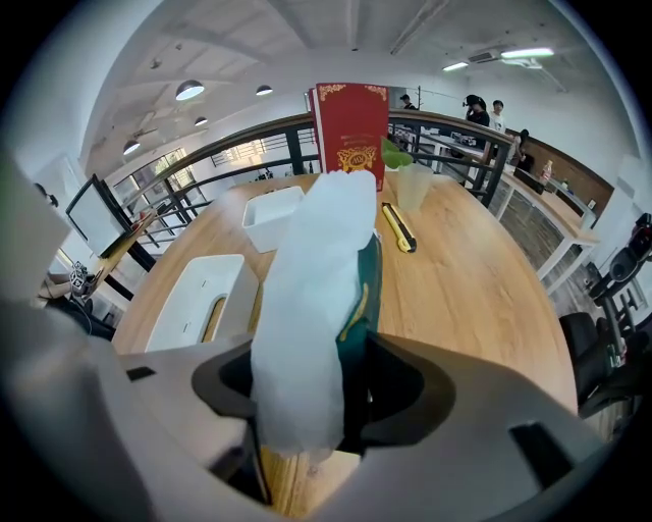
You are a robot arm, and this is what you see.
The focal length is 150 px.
Q1. Of the two, the spot at 452,223 and the spot at 433,133, which is closest to the camera? Tell me briefly.
A1. The spot at 452,223 sits closer.

Q2. Is the spot at 395,121 less than 40 in from the camera?
A2. yes

Q3. Could you figure out which of the spot at 270,127 and the spot at 378,155 is farther away? Tell me briefly.
A3. The spot at 270,127 is the more distant one.

Q4. Where along the depth axis is the spot at 269,255, counting from the camera? Tell me briefly.
A4. The camera is 11 in from the spot at 269,255.

